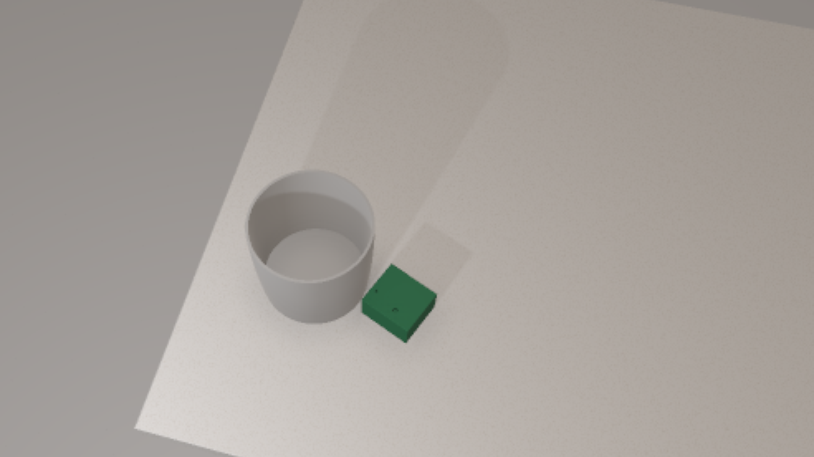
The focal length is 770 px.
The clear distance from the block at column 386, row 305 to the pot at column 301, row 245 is 0.3 inches.
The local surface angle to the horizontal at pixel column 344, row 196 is 89°.
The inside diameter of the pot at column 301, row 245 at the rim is 6.0 inches.
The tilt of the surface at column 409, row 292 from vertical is 90°.
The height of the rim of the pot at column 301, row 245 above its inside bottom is 5.4 inches.
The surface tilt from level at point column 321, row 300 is 88°.
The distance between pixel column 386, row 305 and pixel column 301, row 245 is 6.4 inches.
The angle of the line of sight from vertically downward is 30°.
